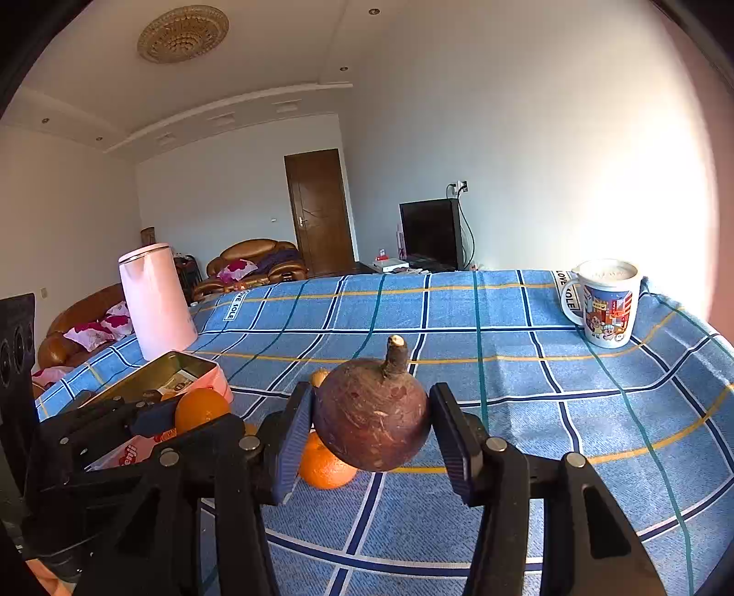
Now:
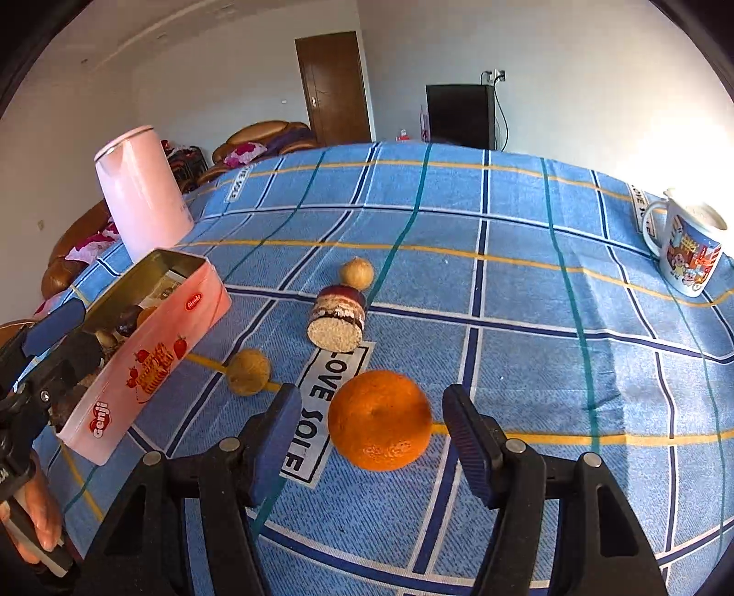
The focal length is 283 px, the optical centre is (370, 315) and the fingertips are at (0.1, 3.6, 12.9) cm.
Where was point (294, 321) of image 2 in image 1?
[278, 409]
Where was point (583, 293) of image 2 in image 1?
[493, 374]
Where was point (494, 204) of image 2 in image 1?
[432, 319]
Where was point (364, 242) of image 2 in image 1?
[330, 358]
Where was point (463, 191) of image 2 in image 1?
[407, 312]
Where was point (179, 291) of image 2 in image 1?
[194, 384]
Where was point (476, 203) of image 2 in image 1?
[418, 321]
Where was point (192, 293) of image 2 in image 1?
[206, 387]
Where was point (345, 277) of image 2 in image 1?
[313, 381]
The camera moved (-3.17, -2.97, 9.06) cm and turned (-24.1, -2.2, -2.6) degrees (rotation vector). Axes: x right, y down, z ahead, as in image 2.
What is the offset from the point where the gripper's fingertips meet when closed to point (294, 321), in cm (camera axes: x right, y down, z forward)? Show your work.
In image 1: (278, 409)
Lens distortion: too large to triangulate
Depth by eye ≈ 19.8 cm
Right of the camera = (x - centre x) × depth / focal length = (294 - 370) × 19.8 / 283 = -5.3 cm
Down from the camera = (y - centre y) × depth / focal length = (321 - 315) × 19.8 / 283 = 0.4 cm
From the fingertips = (right, down, depth) - fingertips = (-5.3, 0.4, 19.8) - (0.1, 3.6, 12.9) = (-5.4, -3.2, 6.9) cm
Would closing now pinch that exact spot? no
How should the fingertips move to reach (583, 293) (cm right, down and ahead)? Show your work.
In image 1: (493, 374)
Lens distortion: too large to triangulate
Depth by eye ≈ 17.7 cm
Right of the camera ≈ 17.0 cm
Down from the camera ≈ -1.8 cm
From the fingertips = (right, down, depth) - fingertips = (17.0, -1.8, 17.7) - (0.1, 3.6, 12.9) = (16.9, -5.4, 4.8) cm
Would closing now pinch that exact spot? no
